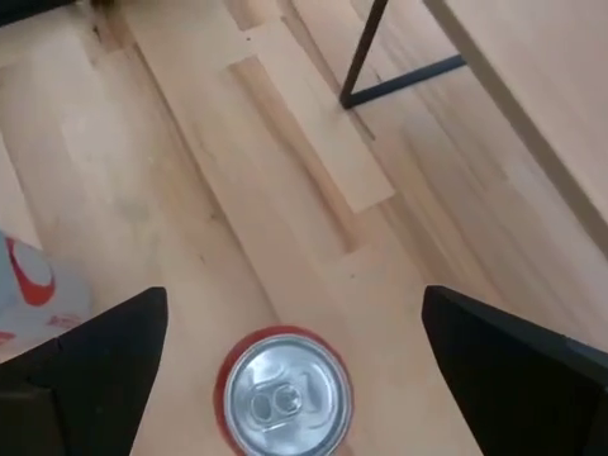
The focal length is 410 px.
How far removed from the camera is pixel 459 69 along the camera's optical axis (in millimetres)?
400

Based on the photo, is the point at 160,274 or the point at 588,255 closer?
the point at 160,274

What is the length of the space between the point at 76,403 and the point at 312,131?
1.048 ft

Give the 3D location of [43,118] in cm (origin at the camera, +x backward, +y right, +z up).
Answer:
(-32.8, -22.1, 9.3)

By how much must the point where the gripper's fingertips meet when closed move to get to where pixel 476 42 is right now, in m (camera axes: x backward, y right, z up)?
(-0.111, 0.089, 0.114)

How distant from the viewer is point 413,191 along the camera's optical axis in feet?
1.152

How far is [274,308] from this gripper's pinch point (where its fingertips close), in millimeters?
200

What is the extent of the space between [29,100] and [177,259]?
195 mm

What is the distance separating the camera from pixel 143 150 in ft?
1.085

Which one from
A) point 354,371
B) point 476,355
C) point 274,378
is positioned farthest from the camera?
point 354,371

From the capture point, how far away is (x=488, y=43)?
221 millimetres

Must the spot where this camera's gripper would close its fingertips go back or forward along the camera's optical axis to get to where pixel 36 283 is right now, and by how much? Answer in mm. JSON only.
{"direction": "forward", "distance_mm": 93}

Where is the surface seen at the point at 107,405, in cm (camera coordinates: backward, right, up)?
(-7.0, -3.6, -3.2)

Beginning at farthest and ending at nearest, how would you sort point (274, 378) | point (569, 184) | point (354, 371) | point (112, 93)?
1. point (112, 93)
2. point (354, 371)
3. point (569, 184)
4. point (274, 378)

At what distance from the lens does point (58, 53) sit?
350 mm

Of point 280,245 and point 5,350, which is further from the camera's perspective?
point 280,245

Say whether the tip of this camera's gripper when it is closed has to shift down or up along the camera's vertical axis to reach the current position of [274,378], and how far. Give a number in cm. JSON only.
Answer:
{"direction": "down", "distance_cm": 4.6}

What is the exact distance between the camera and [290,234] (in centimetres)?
32.5

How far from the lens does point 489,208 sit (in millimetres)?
356

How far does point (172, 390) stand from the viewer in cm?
27.6

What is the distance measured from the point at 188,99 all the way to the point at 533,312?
32.9 cm

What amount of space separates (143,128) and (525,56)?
0.274 meters

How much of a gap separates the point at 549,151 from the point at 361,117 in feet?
0.606

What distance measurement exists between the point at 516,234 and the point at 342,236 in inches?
5.62

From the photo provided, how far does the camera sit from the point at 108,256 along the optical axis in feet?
0.981

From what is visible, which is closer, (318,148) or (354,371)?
(354,371)

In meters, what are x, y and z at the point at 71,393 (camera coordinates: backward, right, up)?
(-0.059, -0.036, -0.025)
